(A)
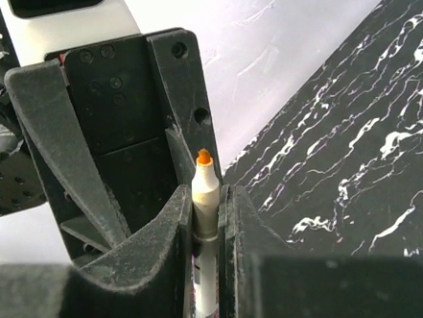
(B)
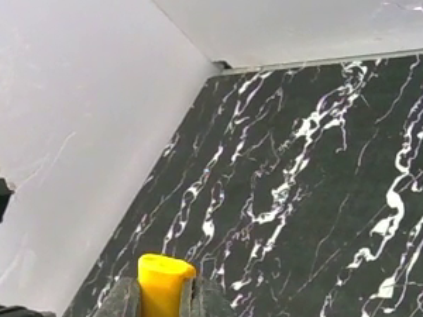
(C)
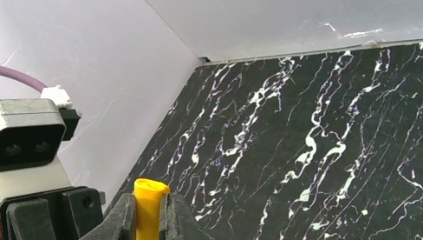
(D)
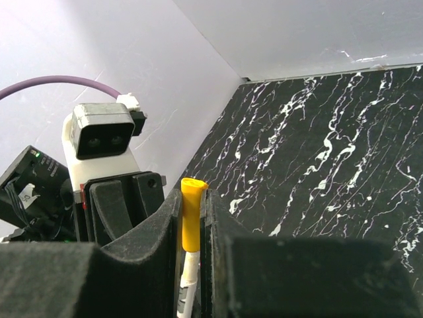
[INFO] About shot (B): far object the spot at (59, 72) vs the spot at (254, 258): spot at (59, 72)
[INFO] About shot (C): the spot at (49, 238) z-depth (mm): 203
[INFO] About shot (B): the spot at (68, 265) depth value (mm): 789
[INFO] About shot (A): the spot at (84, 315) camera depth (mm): 39
